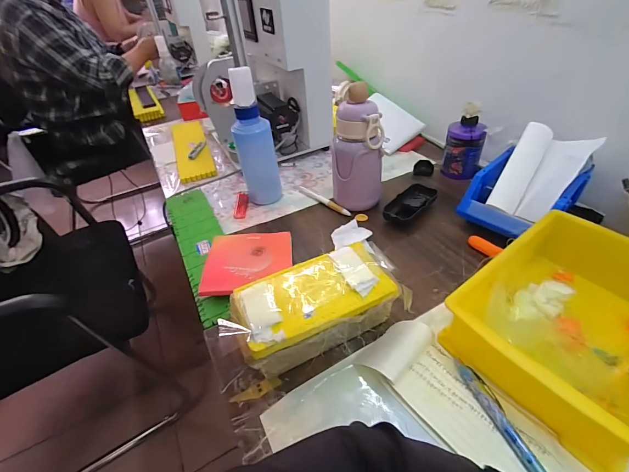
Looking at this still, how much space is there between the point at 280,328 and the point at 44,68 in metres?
1.360

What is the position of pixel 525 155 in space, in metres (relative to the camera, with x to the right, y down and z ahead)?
(0.330, -0.127, 0.491)

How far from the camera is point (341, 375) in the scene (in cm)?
33.7

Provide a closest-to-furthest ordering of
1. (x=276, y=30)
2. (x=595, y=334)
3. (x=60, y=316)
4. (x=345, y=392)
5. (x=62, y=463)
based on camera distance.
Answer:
(x=345, y=392)
(x=595, y=334)
(x=276, y=30)
(x=60, y=316)
(x=62, y=463)

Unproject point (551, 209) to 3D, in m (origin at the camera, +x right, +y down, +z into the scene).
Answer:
(0.316, -0.035, 0.417)

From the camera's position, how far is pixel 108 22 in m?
1.891

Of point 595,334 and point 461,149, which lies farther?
point 461,149

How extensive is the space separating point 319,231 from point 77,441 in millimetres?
979

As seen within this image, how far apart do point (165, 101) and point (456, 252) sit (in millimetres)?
1208

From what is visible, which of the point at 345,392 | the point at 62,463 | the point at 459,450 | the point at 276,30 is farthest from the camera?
the point at 62,463

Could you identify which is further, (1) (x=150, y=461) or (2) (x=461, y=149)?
(1) (x=150, y=461)

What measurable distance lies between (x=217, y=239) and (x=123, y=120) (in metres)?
1.142

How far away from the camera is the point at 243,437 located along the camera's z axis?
0.298 meters

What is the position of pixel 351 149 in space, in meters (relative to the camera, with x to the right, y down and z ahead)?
(0.060, -0.141, 0.510)

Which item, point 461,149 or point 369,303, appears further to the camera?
point 461,149

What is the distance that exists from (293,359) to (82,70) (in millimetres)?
1297

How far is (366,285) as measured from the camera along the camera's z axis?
318mm

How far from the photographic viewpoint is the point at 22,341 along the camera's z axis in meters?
0.624

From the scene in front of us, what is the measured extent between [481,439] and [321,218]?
0.379 m

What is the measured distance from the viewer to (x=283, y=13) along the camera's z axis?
1.803 feet

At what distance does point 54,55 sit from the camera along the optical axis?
104.4 cm

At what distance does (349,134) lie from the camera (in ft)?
1.600

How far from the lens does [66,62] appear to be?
3.491ft
